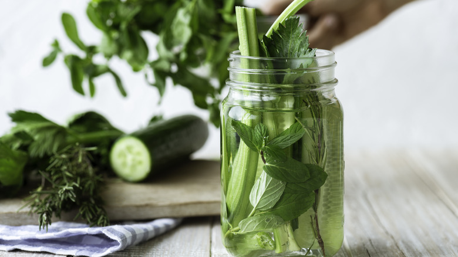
The camera sees the green stem at column 93, row 137 at a depth of 27.5 inches.
The Euclidean distance from the fresh herb bunch at column 69, row 188 to the cucumber at column 157, row 146 measures 4.7 inches.
The range offset of the cucumber at column 157, row 146 beyond the fresh herb bunch at column 69, row 188 is 4.0 inches.
From the viewpoint of this photo, the green leaf at column 39, row 132 is 26.1 inches away.
The estimated distance from the jar rim at column 317, row 56 to the mint sprig at column 278, row 178 is 3.8 inches.
Of the two, the jar rim and pixel column 125, row 150, the one nearest the camera is the jar rim.
In camera coordinates, pixel column 261, row 161 has a depth of 20.2 inches.
By my estimate, the mint sprig at column 278, row 178 is 19.7 inches from the camera.
